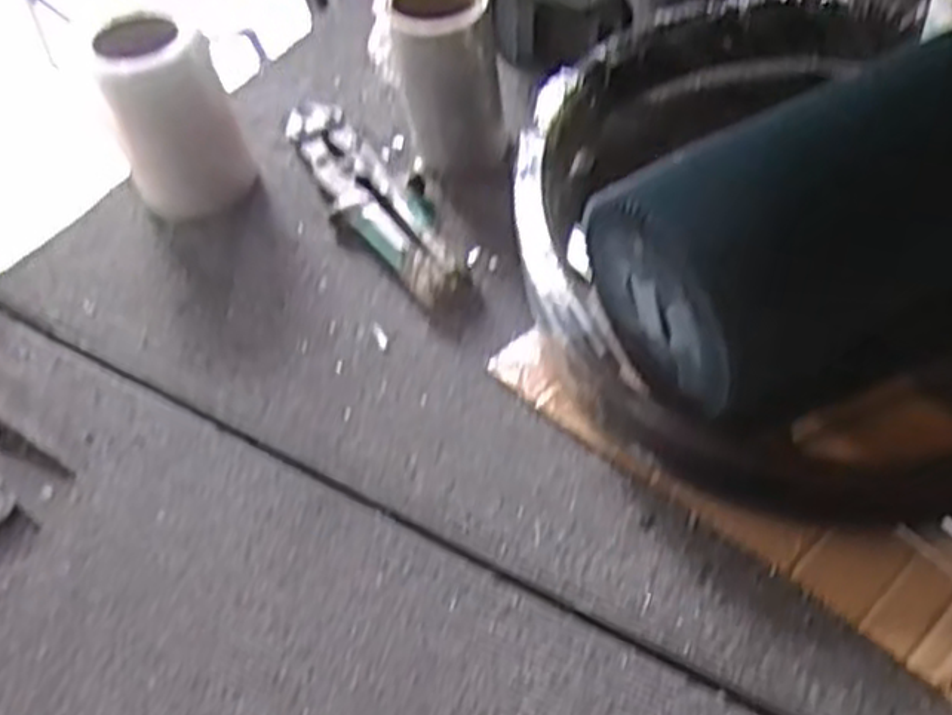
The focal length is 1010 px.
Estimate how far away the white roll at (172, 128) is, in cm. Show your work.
Endpoints: (130, 10), (210, 216)
Real size ≈ 13.1 cm
Size in the image = √((210 − 130)² + (216 − 10)²) = 221 px
Distance = focal length × real size / size in the image = 1010 × 13.1 / 221 = 59.9 cm
